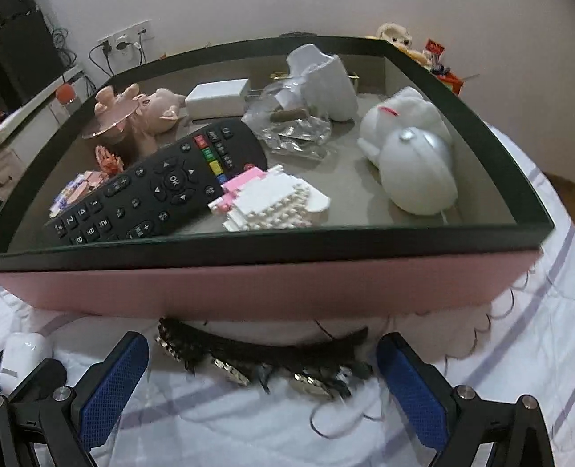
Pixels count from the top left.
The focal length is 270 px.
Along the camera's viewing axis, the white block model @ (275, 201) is 4 inches out.
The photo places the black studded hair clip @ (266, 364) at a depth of 4 inches.
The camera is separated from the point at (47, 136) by 26 inches.
